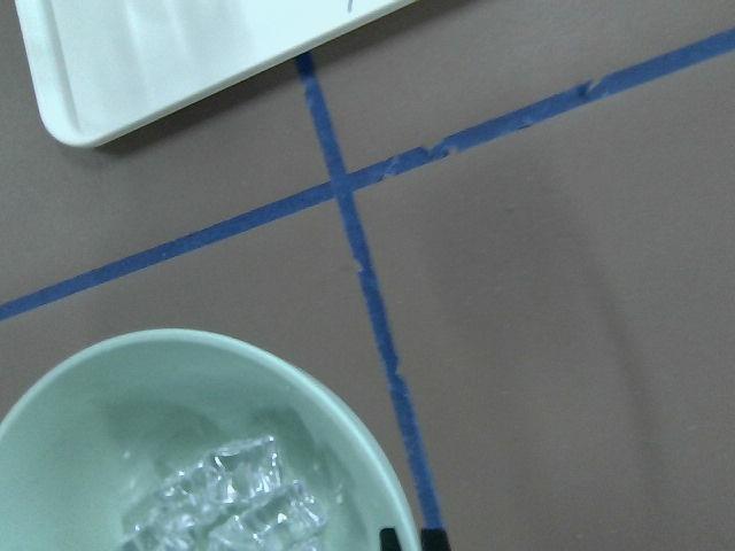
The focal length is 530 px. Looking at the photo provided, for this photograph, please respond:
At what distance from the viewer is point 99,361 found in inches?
7.46

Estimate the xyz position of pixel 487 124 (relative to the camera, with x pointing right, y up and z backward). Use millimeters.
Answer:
(61, 76, -272)

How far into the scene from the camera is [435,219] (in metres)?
0.277

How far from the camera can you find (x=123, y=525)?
0.200m

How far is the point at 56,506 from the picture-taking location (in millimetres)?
195

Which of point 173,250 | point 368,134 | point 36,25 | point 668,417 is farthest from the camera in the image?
point 36,25

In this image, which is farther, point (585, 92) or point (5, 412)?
point (5, 412)

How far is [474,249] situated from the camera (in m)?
0.271

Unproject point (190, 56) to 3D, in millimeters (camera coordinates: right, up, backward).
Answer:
(-106, 129, -314)

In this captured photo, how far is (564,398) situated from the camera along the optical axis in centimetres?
25.8

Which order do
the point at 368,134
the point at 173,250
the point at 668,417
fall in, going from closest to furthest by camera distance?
the point at 668,417, the point at 368,134, the point at 173,250

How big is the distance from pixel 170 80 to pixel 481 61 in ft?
0.596

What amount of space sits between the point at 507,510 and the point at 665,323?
11.8cm

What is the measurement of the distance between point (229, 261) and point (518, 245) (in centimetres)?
16.0

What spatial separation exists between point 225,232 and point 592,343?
0.673 feet

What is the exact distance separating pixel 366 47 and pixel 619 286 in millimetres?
181

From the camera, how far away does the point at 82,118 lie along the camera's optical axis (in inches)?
12.99

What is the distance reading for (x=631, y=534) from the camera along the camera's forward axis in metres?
0.248

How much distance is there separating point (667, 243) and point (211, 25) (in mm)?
275

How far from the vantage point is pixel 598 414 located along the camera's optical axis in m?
0.254

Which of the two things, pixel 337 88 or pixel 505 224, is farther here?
pixel 337 88

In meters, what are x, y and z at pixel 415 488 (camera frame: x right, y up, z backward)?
(0.024, -0.111, -0.274)
